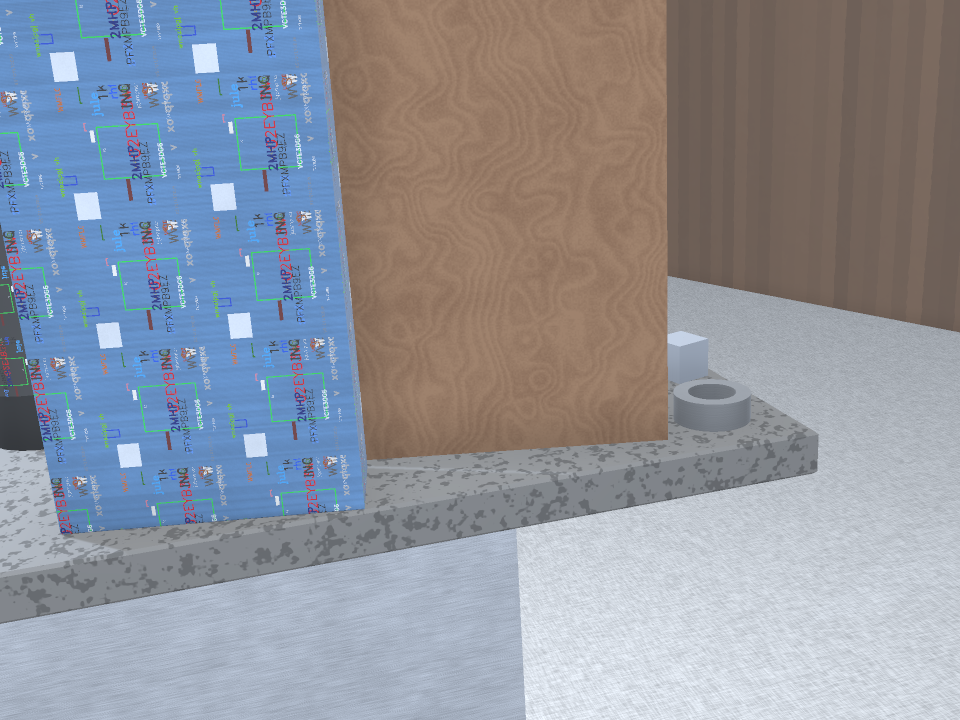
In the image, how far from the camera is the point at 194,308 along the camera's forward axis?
0.576 meters

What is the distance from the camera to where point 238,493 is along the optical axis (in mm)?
610

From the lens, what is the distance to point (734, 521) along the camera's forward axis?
8.624 ft

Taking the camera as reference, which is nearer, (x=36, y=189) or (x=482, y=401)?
(x=36, y=189)

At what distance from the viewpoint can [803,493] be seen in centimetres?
275.7

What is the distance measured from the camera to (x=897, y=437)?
3072 mm

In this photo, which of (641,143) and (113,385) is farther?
(641,143)

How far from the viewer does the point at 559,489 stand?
0.650m

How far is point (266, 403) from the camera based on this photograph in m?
0.595

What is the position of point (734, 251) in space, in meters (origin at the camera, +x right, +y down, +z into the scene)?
(1.132, -0.483, 4.749)

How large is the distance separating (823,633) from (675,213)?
3.096 meters

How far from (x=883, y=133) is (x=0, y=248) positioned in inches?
153.81

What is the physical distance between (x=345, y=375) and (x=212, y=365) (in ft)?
0.238

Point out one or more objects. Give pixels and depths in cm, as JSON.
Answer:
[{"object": "cube", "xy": [687, 357], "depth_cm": 79.4}]

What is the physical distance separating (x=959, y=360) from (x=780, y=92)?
1361mm

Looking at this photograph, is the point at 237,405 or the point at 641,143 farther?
the point at 641,143

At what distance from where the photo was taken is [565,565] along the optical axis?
246.6cm

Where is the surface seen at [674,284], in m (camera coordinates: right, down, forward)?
(0.899, -0.349, 4.936)
